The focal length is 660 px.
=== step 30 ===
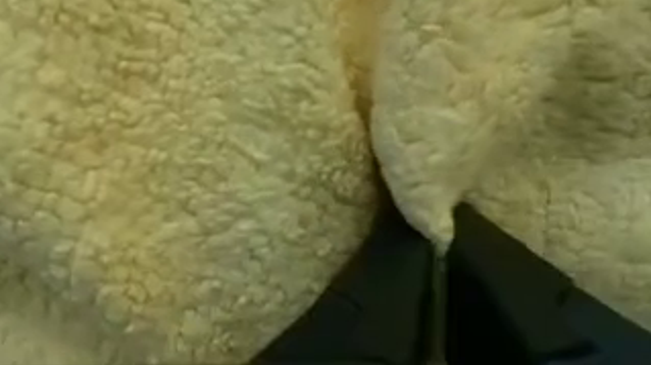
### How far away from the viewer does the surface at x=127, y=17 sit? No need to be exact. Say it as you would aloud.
ninety millimetres

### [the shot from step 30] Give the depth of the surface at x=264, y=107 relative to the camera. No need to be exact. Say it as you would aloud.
ninety-five millimetres

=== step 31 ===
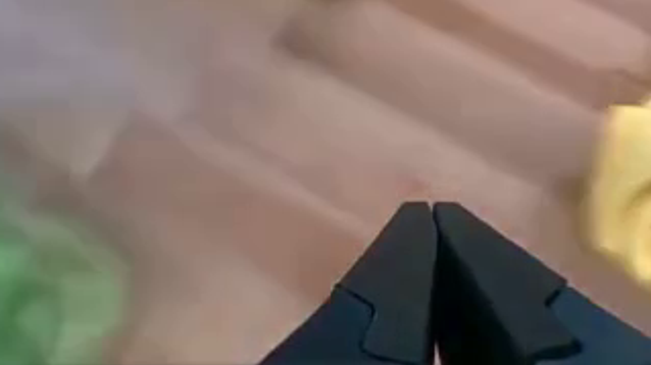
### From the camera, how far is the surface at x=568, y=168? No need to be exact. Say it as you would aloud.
two hundred ninety millimetres

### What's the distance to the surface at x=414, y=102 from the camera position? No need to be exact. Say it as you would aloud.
two hundred ninety-nine millimetres

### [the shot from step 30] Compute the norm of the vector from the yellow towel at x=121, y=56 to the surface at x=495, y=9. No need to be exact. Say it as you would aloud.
fifty-three millimetres

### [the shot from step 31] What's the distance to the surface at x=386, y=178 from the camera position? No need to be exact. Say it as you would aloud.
two hundred ninety-nine millimetres

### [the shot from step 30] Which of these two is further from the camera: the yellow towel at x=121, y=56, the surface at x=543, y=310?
the yellow towel at x=121, y=56

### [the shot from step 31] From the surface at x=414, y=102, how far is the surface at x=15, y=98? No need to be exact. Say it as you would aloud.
one hundred eighty-eight millimetres

